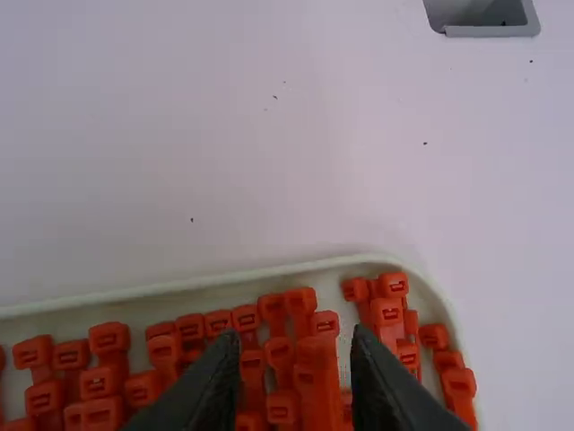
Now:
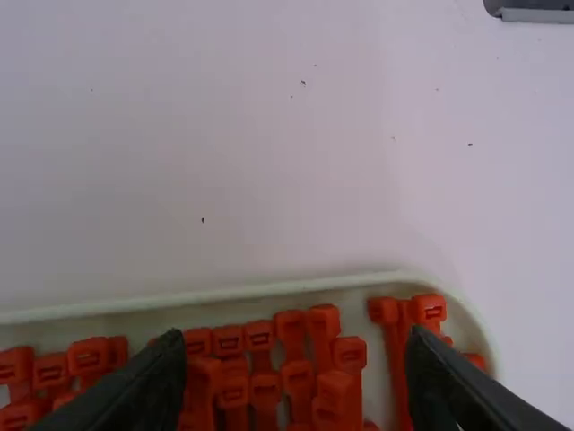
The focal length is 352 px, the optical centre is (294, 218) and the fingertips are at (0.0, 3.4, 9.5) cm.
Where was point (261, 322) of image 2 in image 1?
[247, 306]
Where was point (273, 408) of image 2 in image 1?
[258, 378]
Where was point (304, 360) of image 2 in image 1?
[285, 336]
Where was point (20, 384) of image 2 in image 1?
[41, 368]
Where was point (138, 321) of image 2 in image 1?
[142, 308]
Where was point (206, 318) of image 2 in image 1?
[199, 304]
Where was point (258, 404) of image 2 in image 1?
[245, 376]
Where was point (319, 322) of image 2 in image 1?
[297, 302]
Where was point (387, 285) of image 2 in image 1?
[357, 265]
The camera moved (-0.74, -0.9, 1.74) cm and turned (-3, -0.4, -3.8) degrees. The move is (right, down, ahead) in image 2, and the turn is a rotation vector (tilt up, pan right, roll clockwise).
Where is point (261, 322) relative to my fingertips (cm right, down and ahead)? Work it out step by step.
In image 1: (247, 306)
Lens distortion: small
With the camera's turn undone = (247, 306) rotated by (3, 0.4, 3.8) degrees = (245, 283)
Disparity in y = 283 - 322 = -39 px
Pixels from centre = 283 - 218 = 65 px
Depth = (focal length * move down - pixels from centre * move ahead) / disparity = (352 * (-0.9) - 65 * 1.74) / (-39) = (-316.8 - 113.1) / (-39) = -429.9 / (-39) = 11.0 cm
Right of the camera = (x - centre x) * depth / focal length = (261 - 294) * 11.0 / 352 = -1.0 cm
Down from the camera = (y - centre y) * depth / focal length = (322 - 218) * 11.0 / 352 = 3.2 cm
From the fingertips = (right, down, depth) - fingertips = (-1.0, 3.2, 11.0) - (0.0, 3.4, 9.5) = (-1.0, -0.2, 1.5) cm
Between the fingers? maybe
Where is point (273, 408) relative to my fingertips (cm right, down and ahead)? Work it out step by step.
In image 1: (258, 378)
Lens distortion: small
With the camera's turn undone = (258, 378) rotated by (3, 0.4, 3.8) degrees = (252, 354)
Disparity in y = 354 - 408 = -54 px
Pixels from centre = 354 - 218 = 136 px
Depth = (focal length * move down - pixels from centre * move ahead) / disparity = (352 * (-0.9) - 136 * 1.74) / (-54) = (-316.8 - 236.64) / (-54) = -553.44 / (-54) = 10.2 cm
Right of the camera = (x - centre x) * depth / focal length = (273 - 294) * 10.2 / 352 = -0.6 cm
Down from the camera = (y - centre y) * depth / focal length = (408 - 218) * 10.2 / 352 = 5.5 cm
From the fingertips = (right, down, depth) - fingertips = (-0.6, 5.5, 10.2) - (0.0, 3.4, 9.5) = (-0.6, 2.1, 0.7) cm
Between the fingers? no
